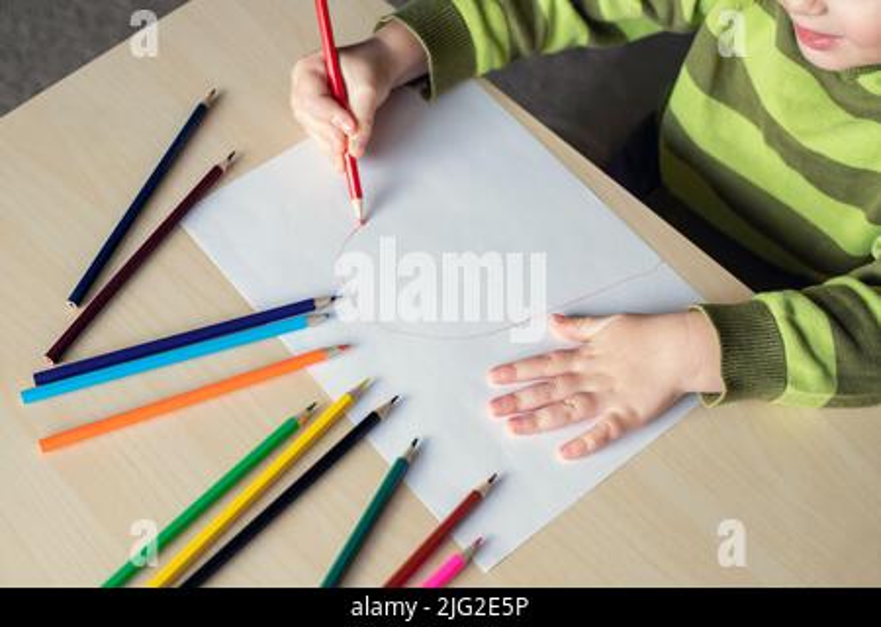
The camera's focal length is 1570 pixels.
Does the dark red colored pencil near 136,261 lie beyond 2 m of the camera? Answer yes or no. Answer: No.
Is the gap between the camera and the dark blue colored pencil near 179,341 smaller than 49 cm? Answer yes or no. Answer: No.
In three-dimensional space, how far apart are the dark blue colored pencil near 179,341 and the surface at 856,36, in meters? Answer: 0.417 m.
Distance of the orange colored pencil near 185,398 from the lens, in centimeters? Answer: 84.8 cm.
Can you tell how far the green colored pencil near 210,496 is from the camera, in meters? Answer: 0.820 m.
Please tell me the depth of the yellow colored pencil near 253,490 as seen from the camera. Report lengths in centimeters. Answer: 82.1 cm.
